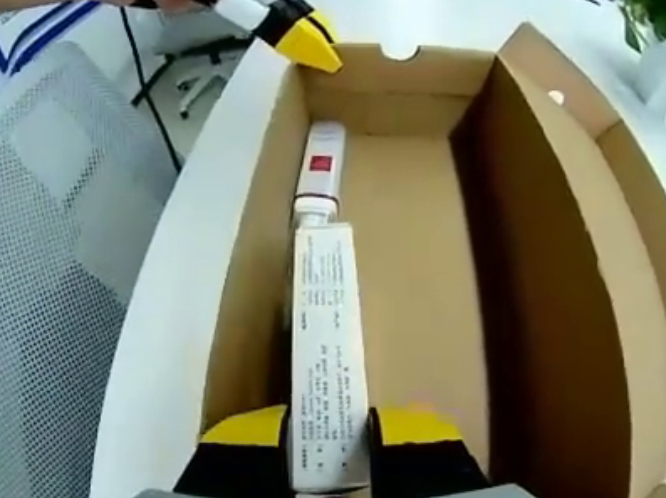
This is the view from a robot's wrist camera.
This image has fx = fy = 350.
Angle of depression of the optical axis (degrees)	57
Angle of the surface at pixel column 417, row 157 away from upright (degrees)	89
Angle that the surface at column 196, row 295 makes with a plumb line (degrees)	90
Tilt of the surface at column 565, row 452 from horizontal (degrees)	81
